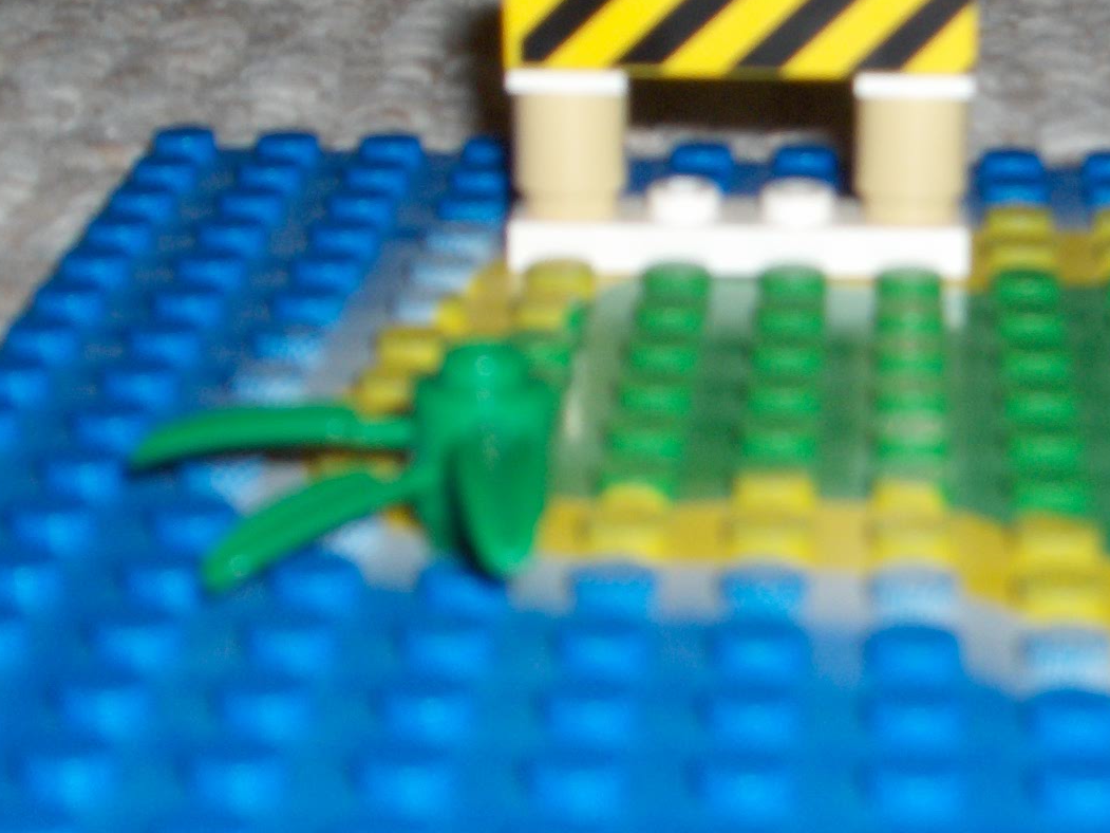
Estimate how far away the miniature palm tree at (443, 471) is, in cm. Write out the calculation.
Edge pixels: (131, 461), (549, 450)
True size ≈ 2.2 cm
Size in the image = √((549 - 131)² + (461 - 450)²) = 418 px
Focal length ≈ 3390 px
Distance from the camera = focal length × true size / size in the image = 3390 × 2.2 / 418 = 17.8 cm
